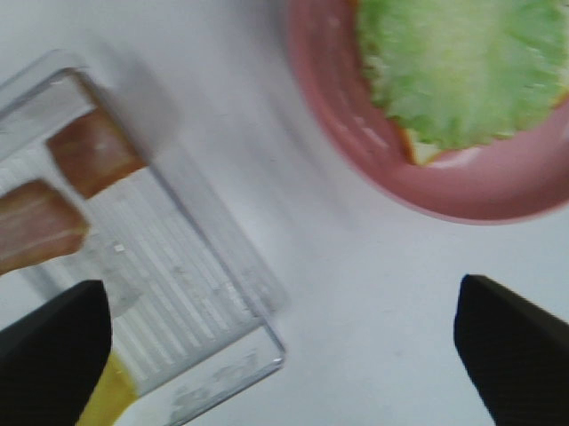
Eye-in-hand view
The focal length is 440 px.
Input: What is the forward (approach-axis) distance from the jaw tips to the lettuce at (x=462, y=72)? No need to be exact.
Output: about 0.15 meters
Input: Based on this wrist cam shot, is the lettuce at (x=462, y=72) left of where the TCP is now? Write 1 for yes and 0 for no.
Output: 0
